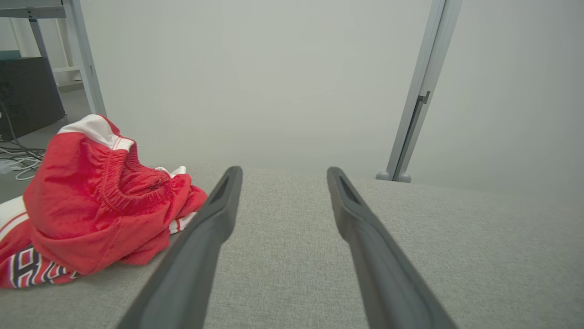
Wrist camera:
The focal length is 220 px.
Distance of the metal frame leg at pixel column 83, row 59 from the lens, in inches?
26.5 inches
The surface at column 371, row 50 or the surface at column 360, row 264: which one is nearer the camera?
The surface at column 360, row 264
Find the depth of the surface at column 524, row 186. (in inches)
27.1 inches
